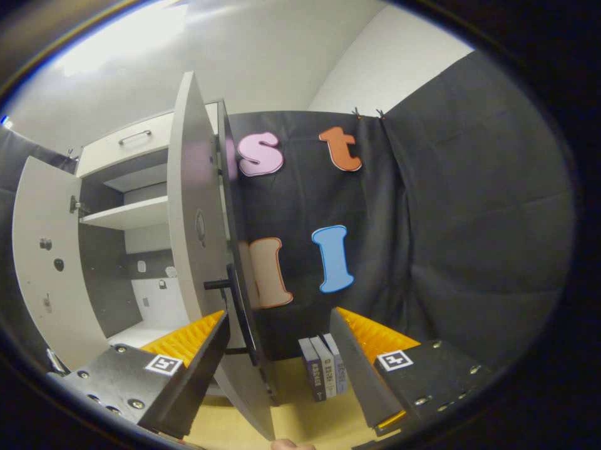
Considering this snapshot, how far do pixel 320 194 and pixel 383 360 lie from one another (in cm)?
75.6

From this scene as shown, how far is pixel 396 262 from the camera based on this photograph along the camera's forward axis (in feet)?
2.51

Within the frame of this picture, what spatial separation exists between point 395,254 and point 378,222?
0.553ft

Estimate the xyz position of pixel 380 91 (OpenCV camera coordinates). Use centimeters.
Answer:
(61.7, -108.1, 104.1)

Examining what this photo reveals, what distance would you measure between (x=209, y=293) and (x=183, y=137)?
8.24 inches

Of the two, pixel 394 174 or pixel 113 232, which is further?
pixel 394 174

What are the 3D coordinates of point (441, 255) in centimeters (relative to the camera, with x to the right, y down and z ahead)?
(56.2, 13.2, 63.3)

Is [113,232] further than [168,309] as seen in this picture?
No

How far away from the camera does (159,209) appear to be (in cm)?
46.7

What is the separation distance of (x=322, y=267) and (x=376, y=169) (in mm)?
557

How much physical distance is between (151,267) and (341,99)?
206.8cm

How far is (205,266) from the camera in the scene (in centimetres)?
20.7

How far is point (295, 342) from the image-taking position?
0.68m

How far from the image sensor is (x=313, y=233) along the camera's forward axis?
0.76 m

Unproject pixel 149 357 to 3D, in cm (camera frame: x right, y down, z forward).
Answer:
(-6.7, 7.2, 5.2)

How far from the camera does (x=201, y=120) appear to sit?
0.909ft

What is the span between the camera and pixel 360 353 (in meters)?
0.08

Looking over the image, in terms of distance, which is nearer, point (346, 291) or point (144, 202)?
point (144, 202)

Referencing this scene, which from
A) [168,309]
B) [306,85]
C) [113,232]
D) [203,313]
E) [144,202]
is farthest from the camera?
[306,85]

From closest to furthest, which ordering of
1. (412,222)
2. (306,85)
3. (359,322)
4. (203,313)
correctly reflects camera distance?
(359,322), (203,313), (412,222), (306,85)

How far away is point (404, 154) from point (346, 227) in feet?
1.73

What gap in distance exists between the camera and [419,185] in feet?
2.47

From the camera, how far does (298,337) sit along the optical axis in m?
0.69
